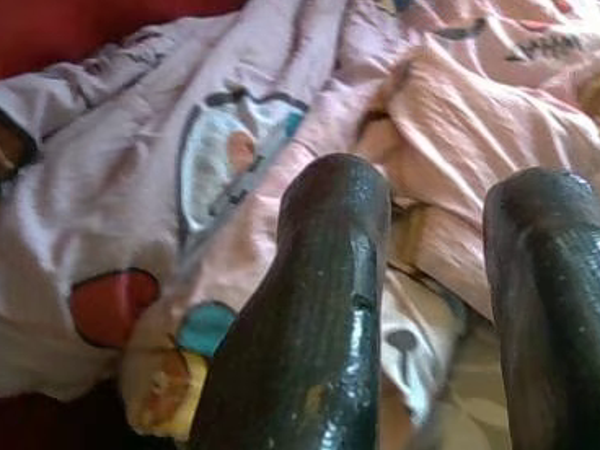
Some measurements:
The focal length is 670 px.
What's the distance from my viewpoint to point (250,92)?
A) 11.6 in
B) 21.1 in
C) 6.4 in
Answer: B)
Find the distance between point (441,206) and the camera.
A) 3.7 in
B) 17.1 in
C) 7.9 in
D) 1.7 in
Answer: B)
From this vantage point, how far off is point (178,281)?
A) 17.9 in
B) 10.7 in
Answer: A)
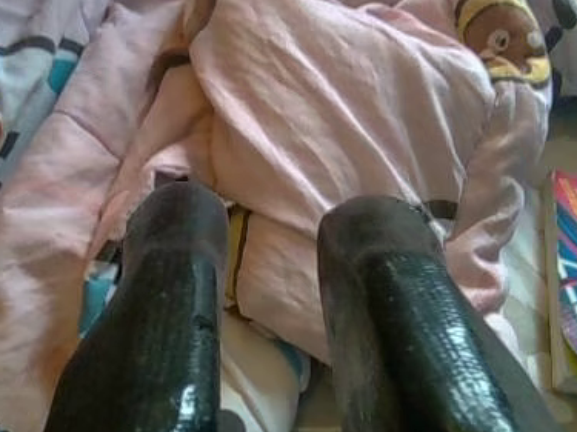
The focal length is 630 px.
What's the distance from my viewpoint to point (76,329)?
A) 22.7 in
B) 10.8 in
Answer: B)
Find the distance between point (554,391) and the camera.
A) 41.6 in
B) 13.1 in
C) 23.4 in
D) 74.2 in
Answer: B)
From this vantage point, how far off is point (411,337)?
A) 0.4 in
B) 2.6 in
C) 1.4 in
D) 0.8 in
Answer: B)
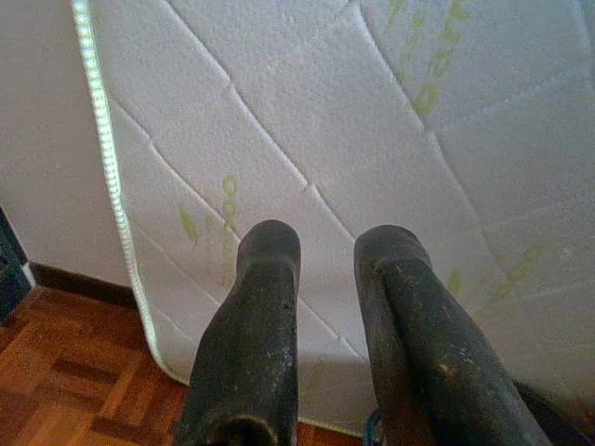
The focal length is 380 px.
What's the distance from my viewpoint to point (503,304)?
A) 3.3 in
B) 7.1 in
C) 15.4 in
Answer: C)
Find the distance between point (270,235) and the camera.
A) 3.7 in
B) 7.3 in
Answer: A)
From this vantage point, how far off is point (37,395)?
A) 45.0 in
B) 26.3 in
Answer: B)
